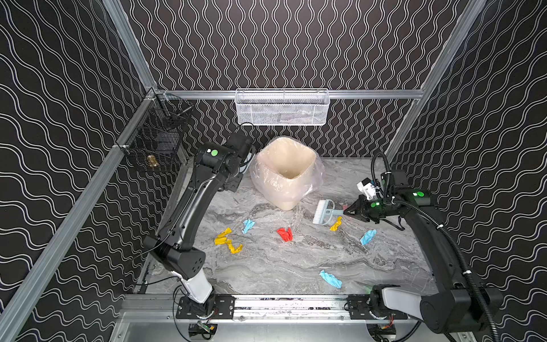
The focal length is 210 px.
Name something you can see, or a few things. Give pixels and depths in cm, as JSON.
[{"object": "black wire basket", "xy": [153, 140], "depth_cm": 94.5}, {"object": "white wire mesh basket", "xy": [293, 107], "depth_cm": 104.1}, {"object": "aluminium corner frame post", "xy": [130, 38], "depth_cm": 76.9}, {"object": "red paper scrap", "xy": [286, 235], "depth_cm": 91.3}]
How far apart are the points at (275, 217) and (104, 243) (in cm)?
63.2
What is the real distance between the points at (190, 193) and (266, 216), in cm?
58.2
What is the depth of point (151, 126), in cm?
95.6
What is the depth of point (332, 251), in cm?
89.2
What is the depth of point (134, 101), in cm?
83.4
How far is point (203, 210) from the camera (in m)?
0.473
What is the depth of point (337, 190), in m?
1.089
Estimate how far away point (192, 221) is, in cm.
44.9
